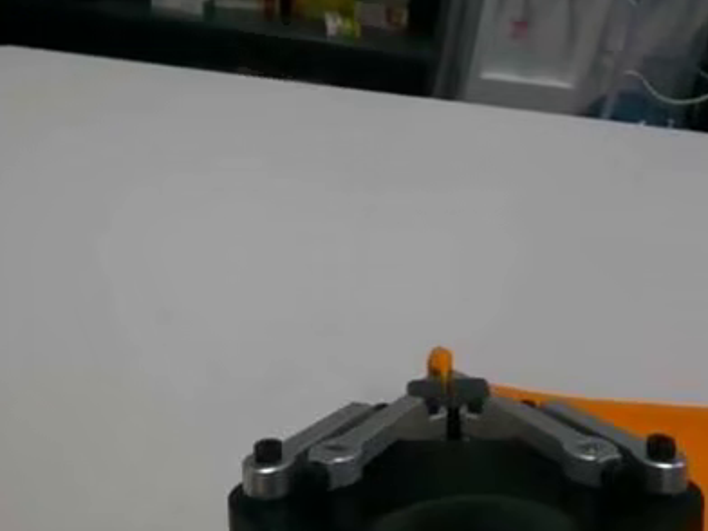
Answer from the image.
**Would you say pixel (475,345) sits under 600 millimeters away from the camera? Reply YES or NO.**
YES

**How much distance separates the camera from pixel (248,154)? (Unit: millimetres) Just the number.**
370

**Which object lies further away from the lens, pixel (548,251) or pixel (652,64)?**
pixel (652,64)

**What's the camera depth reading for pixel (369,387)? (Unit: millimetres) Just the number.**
240

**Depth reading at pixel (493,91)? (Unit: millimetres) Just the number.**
1427

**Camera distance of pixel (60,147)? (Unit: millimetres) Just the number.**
356

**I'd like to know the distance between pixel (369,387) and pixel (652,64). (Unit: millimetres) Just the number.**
1835

